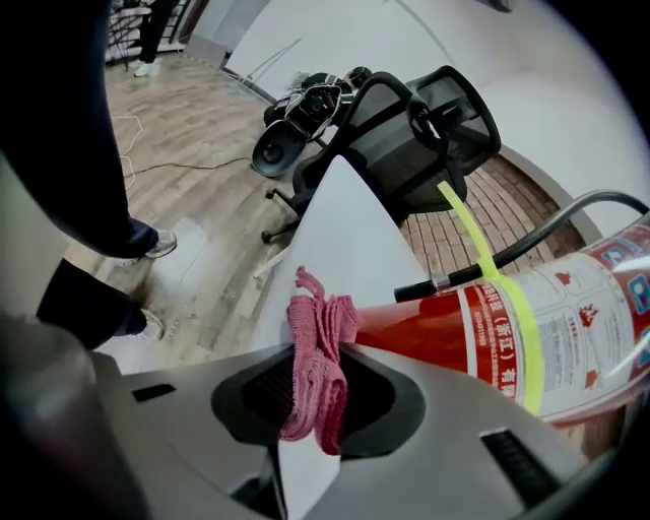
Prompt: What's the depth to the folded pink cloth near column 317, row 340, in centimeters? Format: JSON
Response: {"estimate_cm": 9.6}

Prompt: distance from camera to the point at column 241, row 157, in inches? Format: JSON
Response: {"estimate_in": 38.1}

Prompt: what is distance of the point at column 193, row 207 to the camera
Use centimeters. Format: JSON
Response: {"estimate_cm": 67.5}

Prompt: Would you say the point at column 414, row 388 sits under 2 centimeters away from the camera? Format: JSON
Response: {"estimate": false}

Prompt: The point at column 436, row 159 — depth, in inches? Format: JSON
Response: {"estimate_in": 13.4}

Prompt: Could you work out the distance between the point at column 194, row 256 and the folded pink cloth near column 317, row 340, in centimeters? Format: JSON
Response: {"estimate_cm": 83.0}

